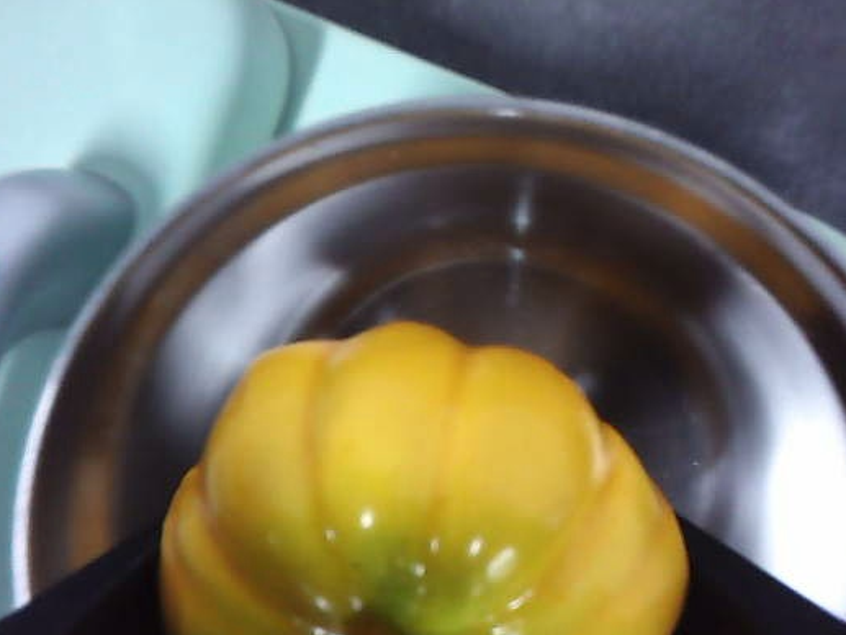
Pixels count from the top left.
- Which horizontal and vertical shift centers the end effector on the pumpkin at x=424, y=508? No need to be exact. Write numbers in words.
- Zero inches to the right, one inch up.
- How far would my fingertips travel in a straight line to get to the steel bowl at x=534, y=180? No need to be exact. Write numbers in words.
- Three inches.
